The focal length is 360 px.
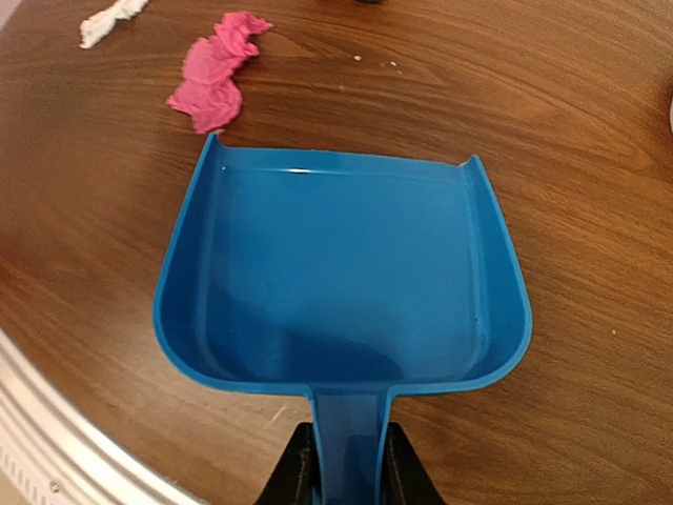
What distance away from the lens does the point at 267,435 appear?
6.30 inches

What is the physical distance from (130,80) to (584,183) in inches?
12.41

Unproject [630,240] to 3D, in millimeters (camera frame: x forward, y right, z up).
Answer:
(153, 160, 6)

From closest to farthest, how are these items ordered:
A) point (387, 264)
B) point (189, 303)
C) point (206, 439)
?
point (189, 303), point (387, 264), point (206, 439)

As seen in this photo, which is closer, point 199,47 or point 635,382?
point 635,382

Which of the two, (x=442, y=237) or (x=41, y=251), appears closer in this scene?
(x=442, y=237)

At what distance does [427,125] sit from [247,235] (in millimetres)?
112

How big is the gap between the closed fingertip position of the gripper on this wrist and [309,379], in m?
0.026

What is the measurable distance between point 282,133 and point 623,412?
245 mm

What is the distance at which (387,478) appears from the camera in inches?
2.76

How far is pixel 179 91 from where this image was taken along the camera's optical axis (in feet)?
0.668

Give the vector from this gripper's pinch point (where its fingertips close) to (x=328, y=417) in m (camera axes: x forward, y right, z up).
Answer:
(-0.013, -0.005, 0.015)

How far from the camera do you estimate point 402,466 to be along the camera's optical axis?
2.68 inches

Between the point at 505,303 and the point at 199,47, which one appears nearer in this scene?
the point at 505,303

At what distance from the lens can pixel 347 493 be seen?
7.4 cm

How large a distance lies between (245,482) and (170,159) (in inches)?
7.51

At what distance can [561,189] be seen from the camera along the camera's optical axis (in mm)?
164

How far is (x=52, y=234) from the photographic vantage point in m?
0.204

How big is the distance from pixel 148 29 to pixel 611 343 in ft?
1.290

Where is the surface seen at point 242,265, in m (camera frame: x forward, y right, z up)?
(0.128, -0.037, -0.006)

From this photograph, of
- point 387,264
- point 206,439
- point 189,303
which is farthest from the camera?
point 206,439

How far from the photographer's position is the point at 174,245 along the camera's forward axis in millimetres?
105

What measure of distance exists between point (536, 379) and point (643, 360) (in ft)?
0.230

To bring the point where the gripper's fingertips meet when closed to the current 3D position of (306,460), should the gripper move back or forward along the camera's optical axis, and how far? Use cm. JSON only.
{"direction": "back", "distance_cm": 2.0}

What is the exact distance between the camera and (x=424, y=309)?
12.6 centimetres

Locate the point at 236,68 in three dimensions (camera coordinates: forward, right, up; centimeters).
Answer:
(20.5, -6.9, 11.8)

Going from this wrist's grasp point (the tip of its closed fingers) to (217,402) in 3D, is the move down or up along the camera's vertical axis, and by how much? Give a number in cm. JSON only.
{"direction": "down", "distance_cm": 2.4}
